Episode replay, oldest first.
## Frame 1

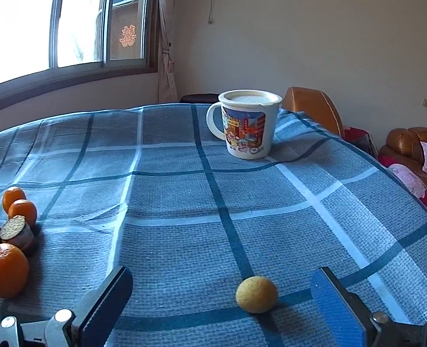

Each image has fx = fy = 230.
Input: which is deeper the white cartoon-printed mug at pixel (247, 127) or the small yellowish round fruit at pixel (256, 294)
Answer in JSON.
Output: {"answer": "white cartoon-printed mug"}
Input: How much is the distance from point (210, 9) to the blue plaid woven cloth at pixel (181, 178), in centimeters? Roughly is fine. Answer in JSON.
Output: {"answer_cm": 249}
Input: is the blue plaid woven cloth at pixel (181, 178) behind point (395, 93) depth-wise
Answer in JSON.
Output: {"answer": false}
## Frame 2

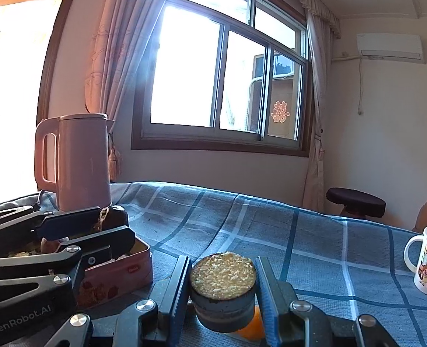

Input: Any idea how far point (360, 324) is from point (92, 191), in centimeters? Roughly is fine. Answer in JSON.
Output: {"answer_cm": 51}
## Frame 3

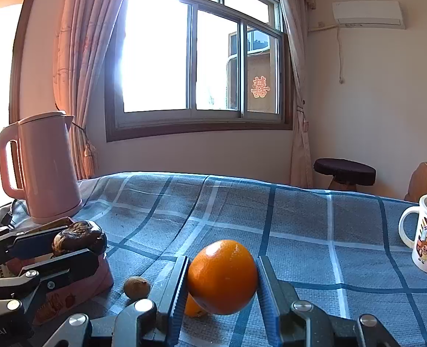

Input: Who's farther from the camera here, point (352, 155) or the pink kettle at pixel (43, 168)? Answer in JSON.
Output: {"answer": "point (352, 155)"}
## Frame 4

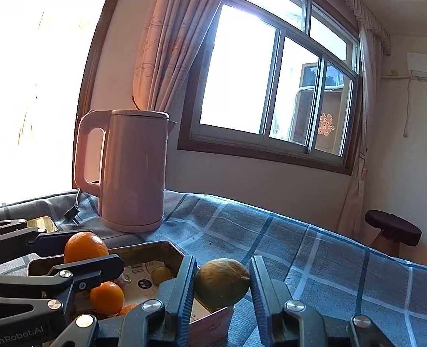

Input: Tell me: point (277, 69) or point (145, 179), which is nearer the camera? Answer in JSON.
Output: {"answer": "point (145, 179)"}
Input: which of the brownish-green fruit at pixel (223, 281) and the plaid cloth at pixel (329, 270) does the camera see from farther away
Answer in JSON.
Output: {"answer": "plaid cloth"}
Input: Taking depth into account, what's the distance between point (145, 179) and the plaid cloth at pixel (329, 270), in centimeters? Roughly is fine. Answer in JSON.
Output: {"answer_cm": 37}
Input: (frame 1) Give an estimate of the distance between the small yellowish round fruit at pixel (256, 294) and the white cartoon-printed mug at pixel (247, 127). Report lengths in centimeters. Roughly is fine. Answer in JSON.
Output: {"answer_cm": 25}
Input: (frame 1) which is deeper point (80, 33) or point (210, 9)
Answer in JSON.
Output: {"answer": "point (210, 9)"}
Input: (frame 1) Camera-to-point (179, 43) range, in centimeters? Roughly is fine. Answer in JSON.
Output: {"answer_cm": 226}
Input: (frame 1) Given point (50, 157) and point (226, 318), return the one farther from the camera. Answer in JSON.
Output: {"answer": "point (50, 157)"}
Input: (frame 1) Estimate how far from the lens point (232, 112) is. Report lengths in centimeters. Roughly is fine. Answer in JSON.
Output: {"answer_cm": 32}
